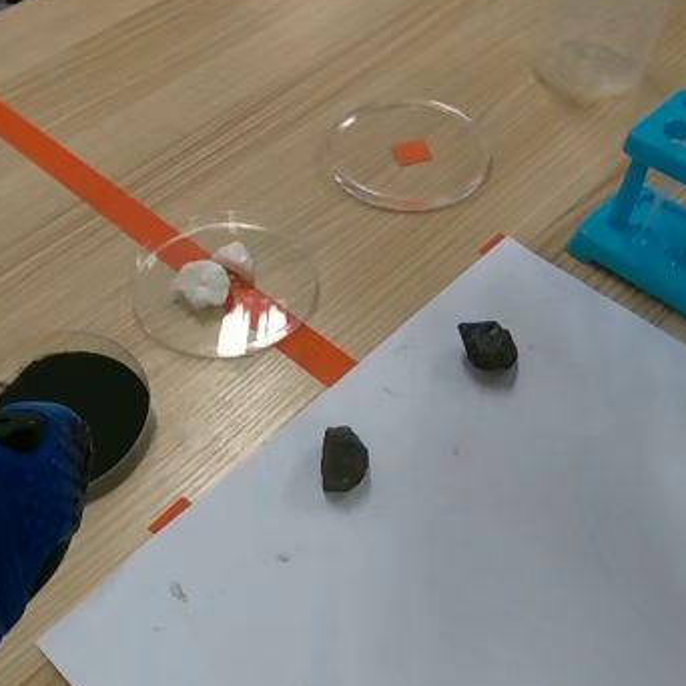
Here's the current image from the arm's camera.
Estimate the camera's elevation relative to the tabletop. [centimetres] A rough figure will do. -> 29 cm.
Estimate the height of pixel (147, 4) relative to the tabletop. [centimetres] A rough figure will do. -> 0 cm.
